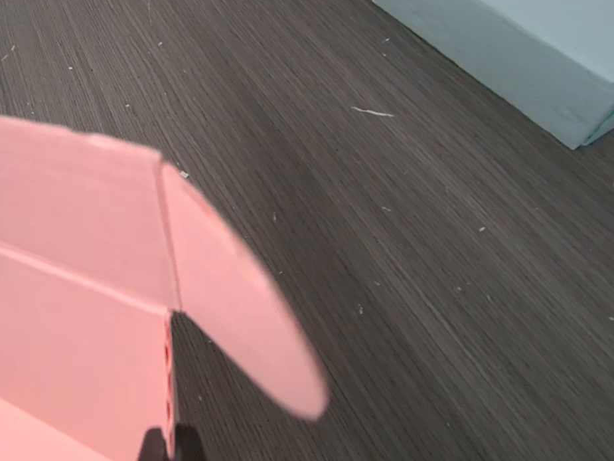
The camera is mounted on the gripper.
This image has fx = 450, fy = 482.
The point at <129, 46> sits 31 centimeters from the camera.
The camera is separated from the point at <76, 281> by 9 centimeters.
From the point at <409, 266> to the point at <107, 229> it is 18 centimeters.
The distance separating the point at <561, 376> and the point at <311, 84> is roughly 18 centimeters.
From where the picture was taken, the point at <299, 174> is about 26 centimeters away.
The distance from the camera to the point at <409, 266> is 24 centimeters.
